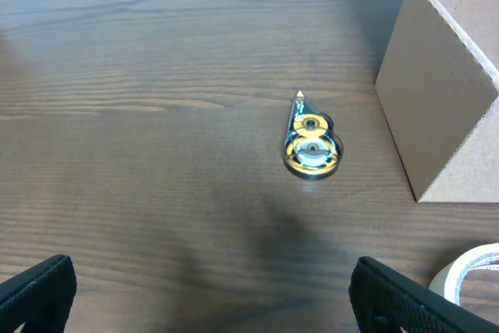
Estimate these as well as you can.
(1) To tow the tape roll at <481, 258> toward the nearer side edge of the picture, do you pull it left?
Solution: no
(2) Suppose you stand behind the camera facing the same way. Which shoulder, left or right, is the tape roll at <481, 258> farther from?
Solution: left
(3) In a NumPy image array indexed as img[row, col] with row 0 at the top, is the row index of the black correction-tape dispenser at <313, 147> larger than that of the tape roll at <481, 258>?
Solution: no
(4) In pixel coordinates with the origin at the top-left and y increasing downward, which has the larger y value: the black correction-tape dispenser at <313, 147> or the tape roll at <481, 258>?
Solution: the tape roll
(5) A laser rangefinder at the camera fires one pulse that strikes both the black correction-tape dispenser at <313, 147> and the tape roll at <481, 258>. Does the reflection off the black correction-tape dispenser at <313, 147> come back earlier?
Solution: no
